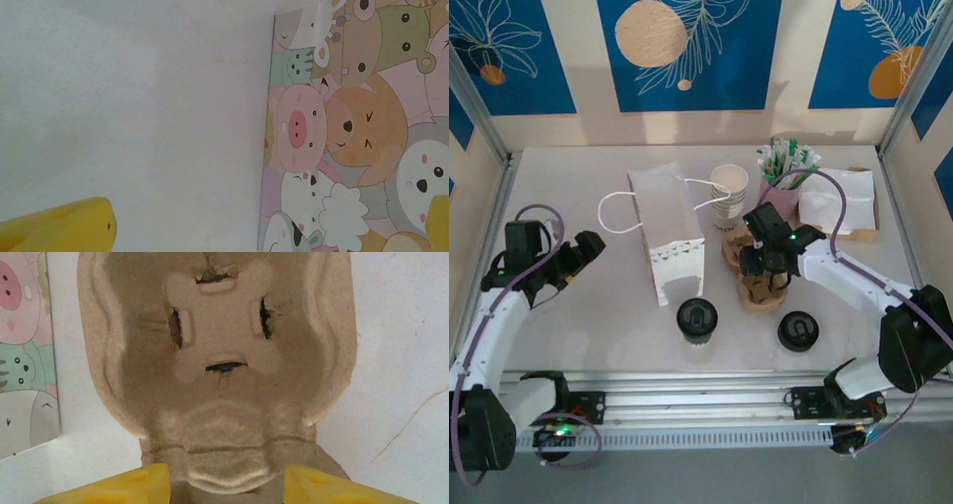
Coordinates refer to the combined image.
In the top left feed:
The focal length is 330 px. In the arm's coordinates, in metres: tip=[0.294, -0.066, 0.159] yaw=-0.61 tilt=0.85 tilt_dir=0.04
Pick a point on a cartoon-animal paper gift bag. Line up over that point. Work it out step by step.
Cartoon-animal paper gift bag: pixel (398, 118)
Where the gripper would land: (114, 154)
Offset right in the picture ≈ 0.121 m
Offset up in the picture ≈ 0.020 m
Picture right, in the arm's axes = (cos(yaw), sin(yaw)) = (cos(-0.61), sin(-0.61)) = (0.820, -0.573)
Picture up, in the arm's axes = (-sin(yaw), cos(yaw)) = (0.573, 0.820)
Move = offset right * picture right + offset up * picture up = 0.121 * (0.820, -0.573) + 0.020 * (0.573, 0.820) = (0.111, -0.053) m
Goal = tip + move = (0.294, -0.066) + (0.111, -0.053) = (0.405, -0.119) m
Length of the move = sqrt(0.111^2 + (-0.053)^2) = 0.123 m
Already lined up (within 0.02 m)? 0.123 >= 0.02, so no
